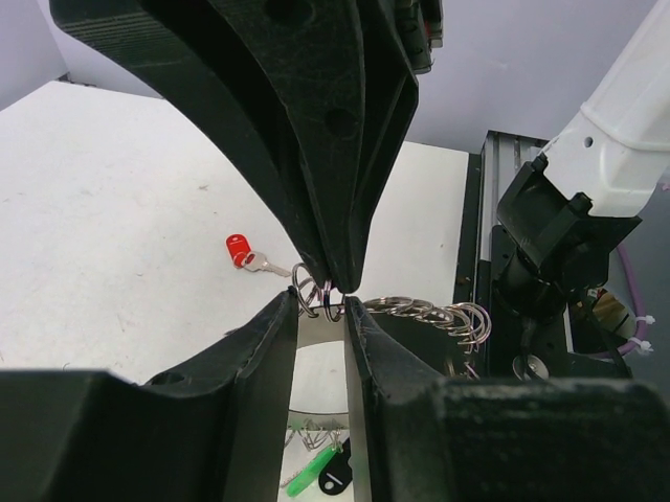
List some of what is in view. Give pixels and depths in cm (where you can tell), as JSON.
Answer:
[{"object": "red key", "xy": [239, 251], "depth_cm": 43.8}, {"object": "black tag", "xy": [337, 479], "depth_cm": 29.4}, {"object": "green key", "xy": [312, 473], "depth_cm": 29.6}, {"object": "keyring", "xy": [419, 310]}]

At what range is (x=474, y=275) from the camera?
434 mm

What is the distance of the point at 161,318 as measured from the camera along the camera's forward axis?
38.7 centimetres

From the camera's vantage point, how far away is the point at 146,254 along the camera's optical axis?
439 millimetres

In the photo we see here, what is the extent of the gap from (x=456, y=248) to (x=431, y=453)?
447 mm

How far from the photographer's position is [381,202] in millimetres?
504

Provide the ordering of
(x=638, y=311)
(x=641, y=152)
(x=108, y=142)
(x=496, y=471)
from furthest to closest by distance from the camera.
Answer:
(x=108, y=142) → (x=638, y=311) → (x=641, y=152) → (x=496, y=471)

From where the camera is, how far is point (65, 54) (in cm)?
71.1

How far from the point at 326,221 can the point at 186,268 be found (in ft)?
1.11

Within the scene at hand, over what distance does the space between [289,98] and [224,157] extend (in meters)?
0.50

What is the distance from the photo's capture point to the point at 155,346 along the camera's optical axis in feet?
1.20

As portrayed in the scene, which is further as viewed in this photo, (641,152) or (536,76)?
(536,76)

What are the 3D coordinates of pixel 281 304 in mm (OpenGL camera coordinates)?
(-16, -15, -127)

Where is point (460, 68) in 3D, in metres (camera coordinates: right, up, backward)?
(0.171, 0.252, -0.549)

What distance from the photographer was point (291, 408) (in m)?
0.33

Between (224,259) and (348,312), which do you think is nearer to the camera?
(348,312)

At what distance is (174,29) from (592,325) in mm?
436

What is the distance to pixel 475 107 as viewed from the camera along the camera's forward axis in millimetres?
582
